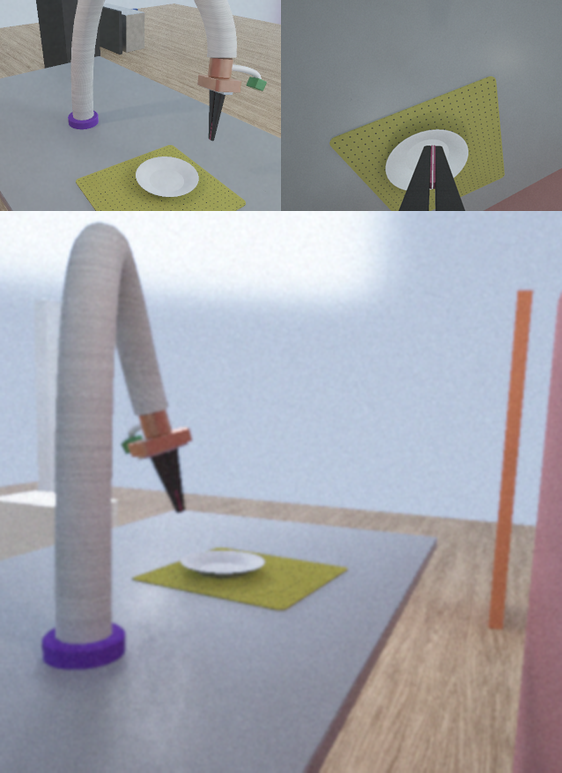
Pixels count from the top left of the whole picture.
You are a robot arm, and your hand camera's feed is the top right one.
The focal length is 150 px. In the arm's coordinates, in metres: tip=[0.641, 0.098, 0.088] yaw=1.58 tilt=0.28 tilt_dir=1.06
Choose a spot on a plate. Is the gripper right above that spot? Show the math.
Plate: at (412, 151)
Going straight down, the gripper lands at: (418, 102)
Gap right in the image: about -0.014 m
Gap up in the image: about -0.086 m
Image right, in the arm's axes = (cos(yaw), sin(yaw)) = (cos(1.58), sin(1.58)) = (-0.009, 1.000)
Image up, in the arm's axes = (-sin(yaw), cos(yaw)) = (-1.000, -0.009)
Move = gap right * image right + gap up * image up = -0.014 * (-0.009, 1.000) + (-0.086) * (-1.000, -0.009) = (0.086, -0.013) m
Goal = tip + move = (0.641, 0.098) + (0.086, -0.013) = (0.727, 0.085) m
Distance to move = sqrt(0.086^2 + (-0.013)^2) = 0.087 m
Lined up (within 0.02 m)? 0.087 >= 0.02, so no
